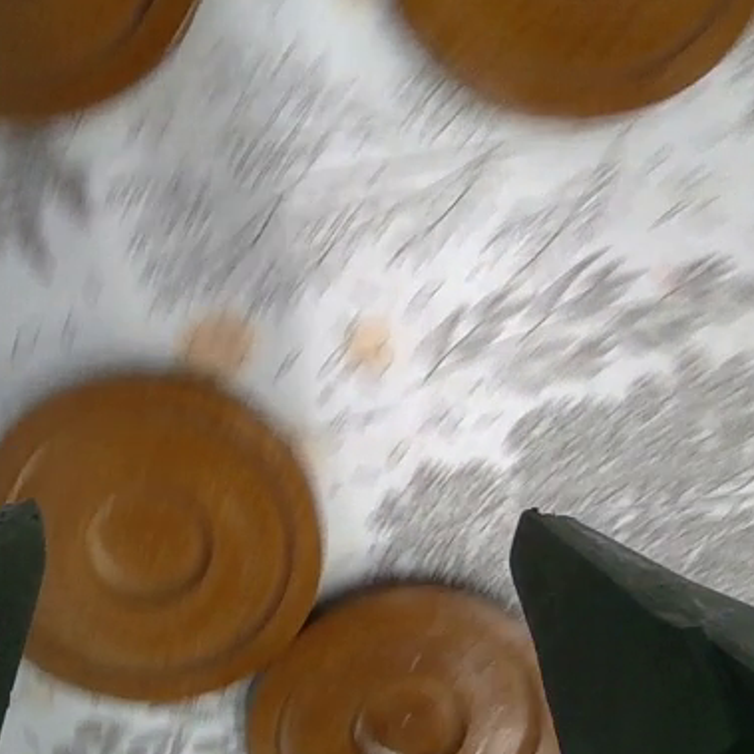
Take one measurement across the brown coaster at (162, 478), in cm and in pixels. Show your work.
Real span ~ 10.7 cm
Edges: (86, 385), (220, 687)
Apparent span = sqrt((220 - 86)**2 + (687 - 385)**2) = 330 px
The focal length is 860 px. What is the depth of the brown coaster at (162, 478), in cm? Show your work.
Distance from the camera = focal length * real span / apparent span = 860 * 10.7 / 330 = 27.9 cm
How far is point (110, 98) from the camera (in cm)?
22.2
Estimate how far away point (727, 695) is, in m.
0.081
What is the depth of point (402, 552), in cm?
27.7
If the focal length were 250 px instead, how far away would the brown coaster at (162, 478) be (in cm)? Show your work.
Distance from the camera = focal length * real span / apparent span = 250 * 10.7 / 330 = 8.1 cm
